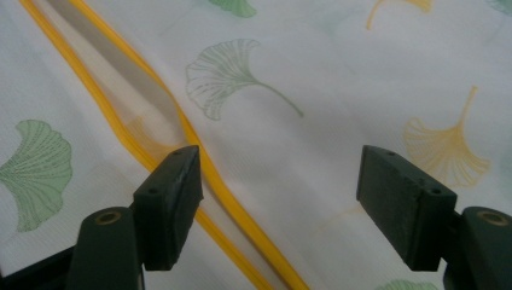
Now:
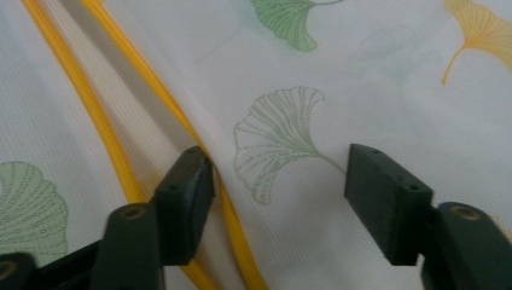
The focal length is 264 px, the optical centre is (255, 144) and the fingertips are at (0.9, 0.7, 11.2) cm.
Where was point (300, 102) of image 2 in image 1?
[239, 48]
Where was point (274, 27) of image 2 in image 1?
[221, 2]
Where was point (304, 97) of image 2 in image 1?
[243, 44]
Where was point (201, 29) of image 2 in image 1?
[163, 13]
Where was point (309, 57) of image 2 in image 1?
[250, 21]
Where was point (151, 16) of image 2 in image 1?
[123, 9]
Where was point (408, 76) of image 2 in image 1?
[336, 26]
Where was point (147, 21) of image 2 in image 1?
[121, 12]
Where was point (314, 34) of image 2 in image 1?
[254, 4]
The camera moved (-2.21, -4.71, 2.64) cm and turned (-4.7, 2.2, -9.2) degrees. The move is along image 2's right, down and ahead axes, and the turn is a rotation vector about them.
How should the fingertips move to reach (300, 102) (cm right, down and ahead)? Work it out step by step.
Same point in image 1: (239, 48)
Lens distortion: small
Without the rotation = (239, 48) rotated by (4.7, -2.2, 9.2) degrees = (246, 20)
Parallax in y = 20 − 102 = -82 px
Pixels from centre = 20 − 144 = -124 px
Depth = (focal length × move down − pixels from centre × move ahead) ÷ parallax = (264 × (-4.71) − (-124) × 2.64) ÷ (-82) = (-1243.44 − (-327.36)) ÷ (-82) = -916.08 ÷ (-82) = 11.2 cm
Right of the camera = (x − centre x) × depth ÷ focal length = (300 − 255) × 11.2 ÷ 264 = 1.9 cm
Down from the camera = (y − centre y) × depth ÷ focal length = (102 − 144) × 11.2 ÷ 264 = -1.8 cm
From the fingertips = (right, down, depth) − fingertips = (1.9, -1.8, 11.2) − (0.9, 0.7, 11.2) = (1.0, -2.5, 0.0) cm
Between the fingers? no
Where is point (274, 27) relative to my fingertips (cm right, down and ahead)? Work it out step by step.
Same point in image 1: (221, 2)
Lens distortion: small
Without the rotation = (221, 2) rotated by (4.7, -2.2, 9.2) degrees = (235, -33)
Parallax in y = -33 − 27 = -60 px
Pixels from centre = -33 − 144 = -177 px
Depth = (focal length × move down − pixels from centre × move ahead) ÷ parallax = (264 × (-4.71) − (-177) × 2.64) ÷ (-60) = (-1243.44 − (-467.28)) ÷ (-60) = -776.16 ÷ (-60) = 12.9 cm
Right of the camera = (x − centre x) × depth ÷ focal length = (274 − 255) × 12.9 ÷ 264 = 0.9 cm
Down from the camera = (y − centre y) × depth ÷ focal length = (27 − 144) × 12.9 ÷ 264 = -5.7 cm
From the fingertips = (right, down, depth) − fingertips = (0.9, -5.7, 12.9) − (0.9, 0.7, 11.2) = (0.0, -6.4, 1.7) cm
Between the fingers? no
